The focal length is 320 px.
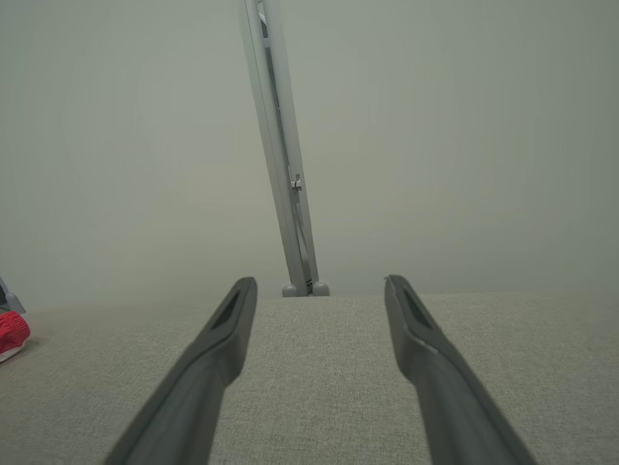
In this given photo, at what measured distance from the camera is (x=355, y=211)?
2.227 ft

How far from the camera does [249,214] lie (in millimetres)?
723

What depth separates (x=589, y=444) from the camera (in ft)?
0.653

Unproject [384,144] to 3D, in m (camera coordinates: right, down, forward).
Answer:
(0.144, -0.166, 0.621)

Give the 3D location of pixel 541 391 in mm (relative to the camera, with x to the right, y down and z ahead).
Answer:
(194, 132, 247)

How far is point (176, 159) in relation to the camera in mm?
713

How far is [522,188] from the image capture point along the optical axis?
0.582 metres

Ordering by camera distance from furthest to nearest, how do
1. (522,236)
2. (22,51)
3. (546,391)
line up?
1. (22,51)
2. (522,236)
3. (546,391)

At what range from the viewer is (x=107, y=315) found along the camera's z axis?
0.493m

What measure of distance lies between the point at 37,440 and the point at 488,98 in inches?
29.39

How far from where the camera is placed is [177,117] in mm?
681

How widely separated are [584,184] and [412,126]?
320mm

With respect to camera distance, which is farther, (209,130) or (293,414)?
(209,130)

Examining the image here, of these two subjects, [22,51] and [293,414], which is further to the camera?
[22,51]

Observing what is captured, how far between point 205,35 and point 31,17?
389 mm

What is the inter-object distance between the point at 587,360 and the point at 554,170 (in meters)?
0.408

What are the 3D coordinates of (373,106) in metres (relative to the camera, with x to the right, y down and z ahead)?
(0.117, -0.231, 0.603)

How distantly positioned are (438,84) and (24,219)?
105.9 centimetres

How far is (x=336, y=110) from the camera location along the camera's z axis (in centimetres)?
62.1

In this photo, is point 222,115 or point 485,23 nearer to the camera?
point 485,23

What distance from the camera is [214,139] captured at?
68.1 centimetres

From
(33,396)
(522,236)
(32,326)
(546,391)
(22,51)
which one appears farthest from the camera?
(22,51)

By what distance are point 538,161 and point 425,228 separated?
0.225m
